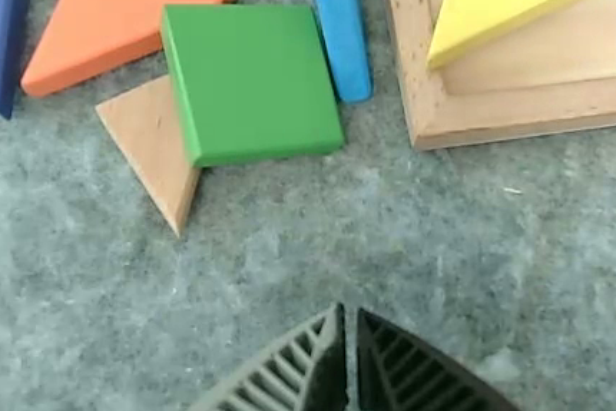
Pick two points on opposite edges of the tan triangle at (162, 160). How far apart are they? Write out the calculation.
Actual size ≈ 3.3 cm
Edges: (131, 90), (187, 216)
Apparent size = sqrt((187 - 131)^2 + (216 - 90)^2) = 138 px
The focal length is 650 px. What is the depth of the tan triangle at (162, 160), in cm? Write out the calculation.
Depth = focal length * actual size / apparent size = 650 * 3.3 / 138 = 15.5 cm
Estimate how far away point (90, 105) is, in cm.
15.7
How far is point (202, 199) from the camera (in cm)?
15.6
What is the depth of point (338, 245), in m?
0.16
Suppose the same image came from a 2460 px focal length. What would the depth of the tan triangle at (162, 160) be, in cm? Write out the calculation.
Depth = focal length * actual size / apparent size = 2460 * 3.3 / 138 = 58.8 cm
